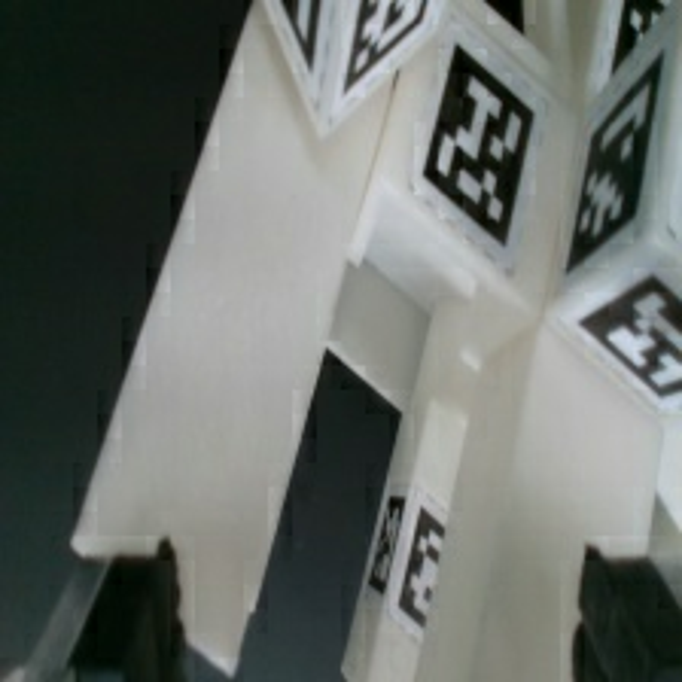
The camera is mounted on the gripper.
camera to the surface at x=266, y=141 distance pls
A) 0.09 metres B) 0.02 metres C) 0.05 metres D) 0.01 metres
A
Could you estimate how far the surface at x=412, y=348 is from the camera?
A) 0.19 metres B) 0.09 metres
A
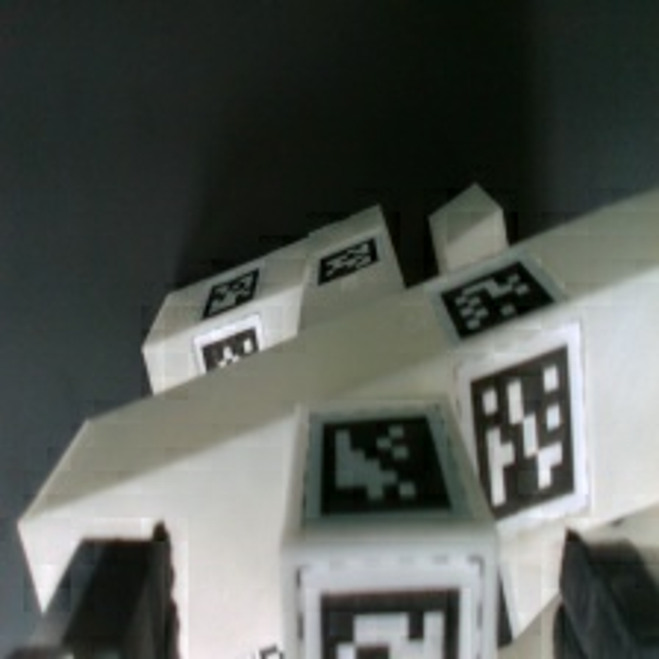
camera to the surface at x=348, y=98 distance pls
A) 0.18 metres B) 0.06 metres C) 0.10 metres D) 0.32 metres
A
Could you estimate how far the surface at x=380, y=392 is from the camera?
A) 0.10 metres B) 0.06 metres
A
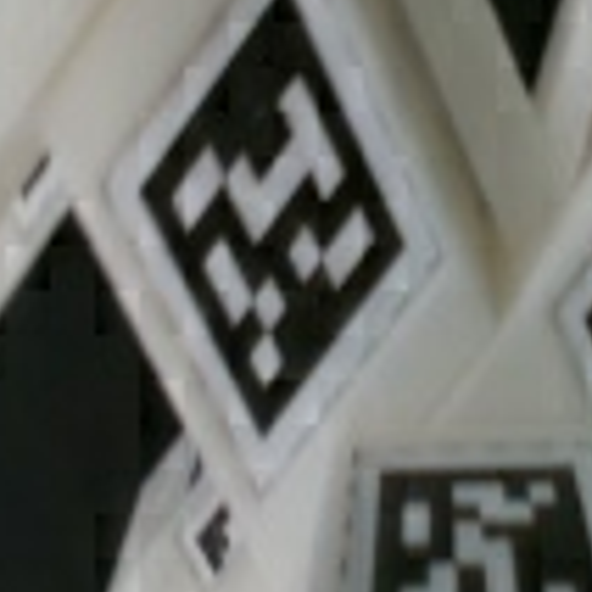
camera to the surface at x=471, y=416 distance pls
A) 0.09 metres B) 0.03 metres C) 0.16 metres D) 0.06 metres
A
Could you estimate how far the surface at x=254, y=41 is from the camera?
A) 0.02 metres B) 0.04 metres C) 0.09 metres D) 0.01 metres
C
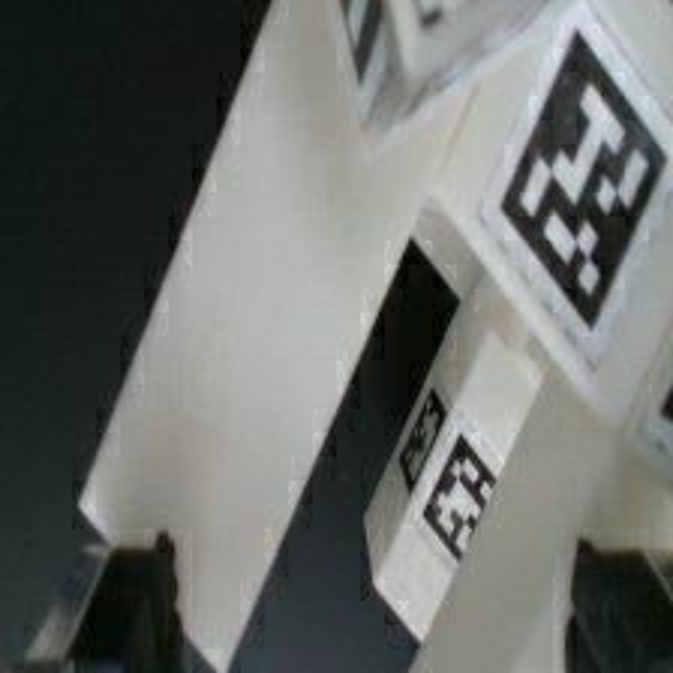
camera to the surface at x=464, y=470 distance pls
A) 0.04 metres B) 0.15 metres C) 0.08 metres
B
Could you estimate how far the surface at x=67, y=49 is from the camera?
A) 0.18 metres B) 0.35 metres C) 0.25 metres D) 0.12 metres
A
